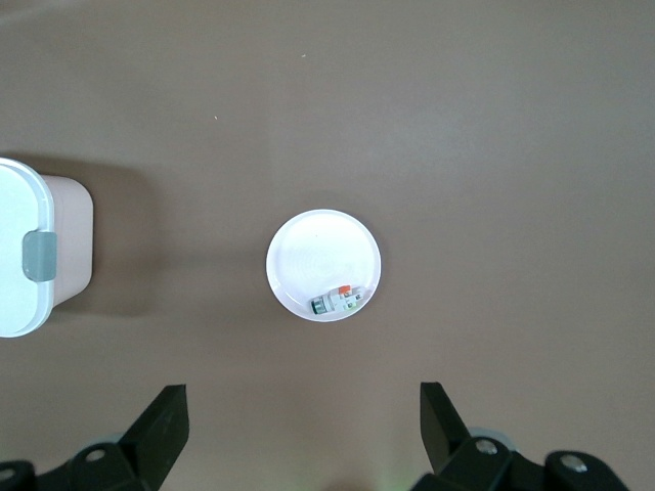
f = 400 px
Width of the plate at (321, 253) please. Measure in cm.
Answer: Just about 18.4 cm.
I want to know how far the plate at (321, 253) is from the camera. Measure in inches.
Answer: I'd say 25.6 in.
